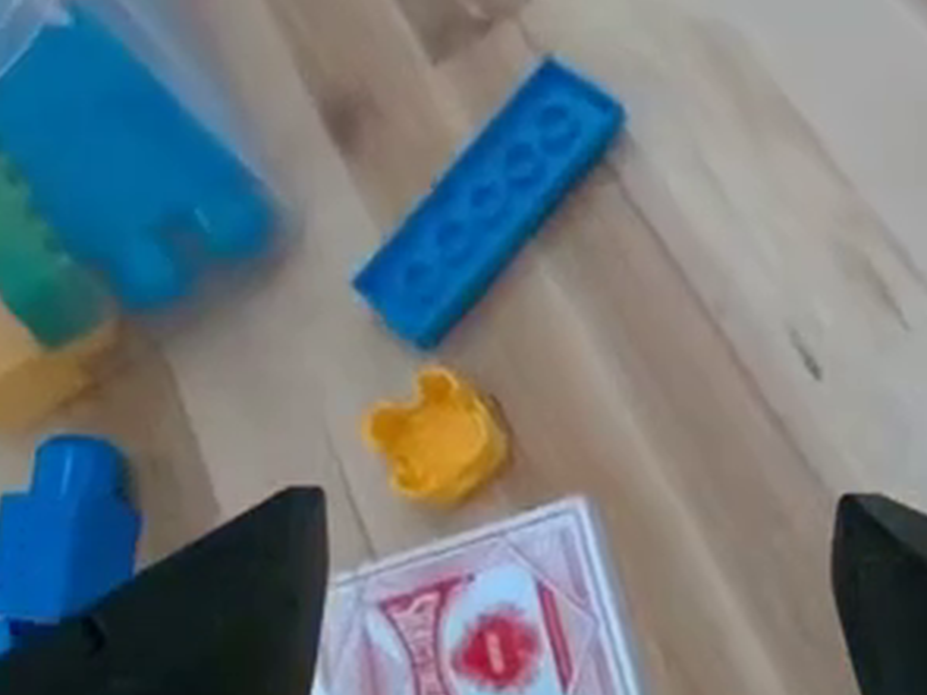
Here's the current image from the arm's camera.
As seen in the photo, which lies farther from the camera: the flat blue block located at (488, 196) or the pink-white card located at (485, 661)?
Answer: the flat blue block
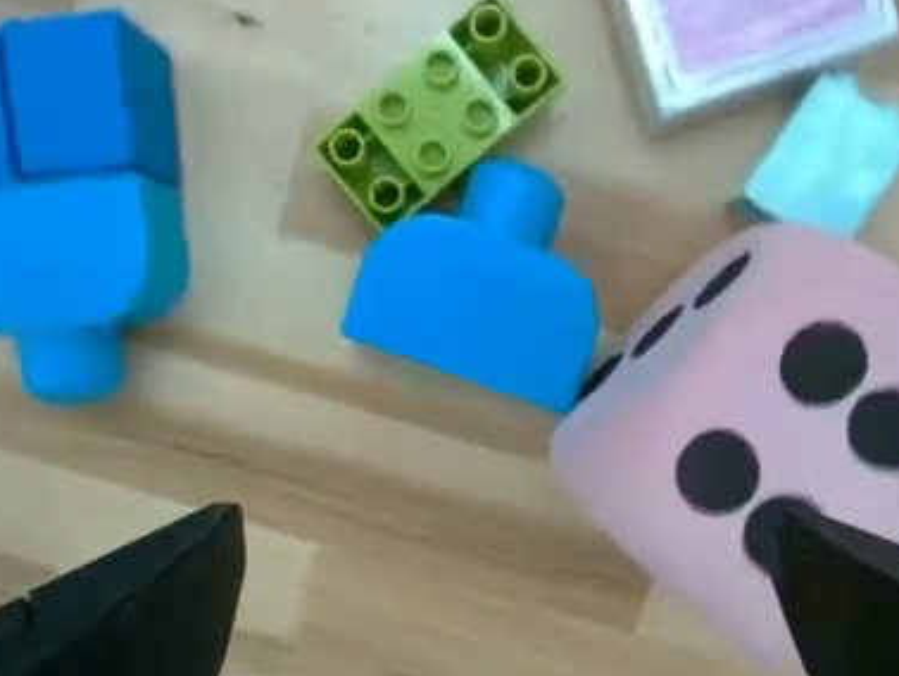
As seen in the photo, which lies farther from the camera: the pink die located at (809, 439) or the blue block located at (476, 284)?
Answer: the blue block
